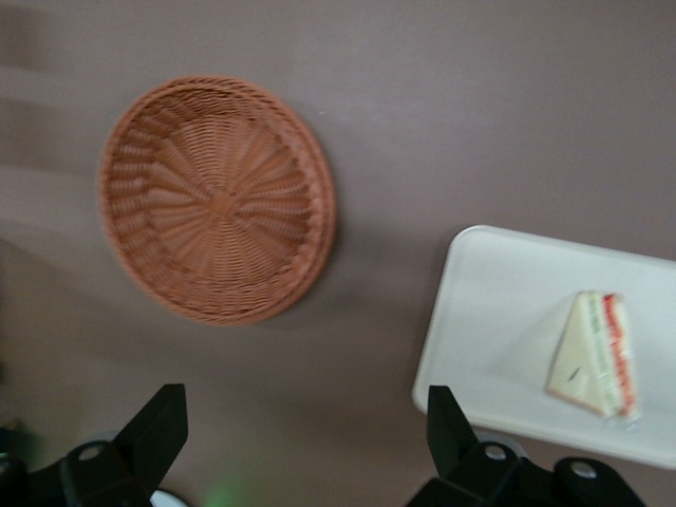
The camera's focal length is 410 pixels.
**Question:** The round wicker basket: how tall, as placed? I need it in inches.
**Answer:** Approximately 2.4 inches.

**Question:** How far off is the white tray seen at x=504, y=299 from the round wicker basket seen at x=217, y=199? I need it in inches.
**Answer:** Approximately 15.2 inches.

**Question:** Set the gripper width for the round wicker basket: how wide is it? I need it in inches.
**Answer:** Approximately 11.3 inches.

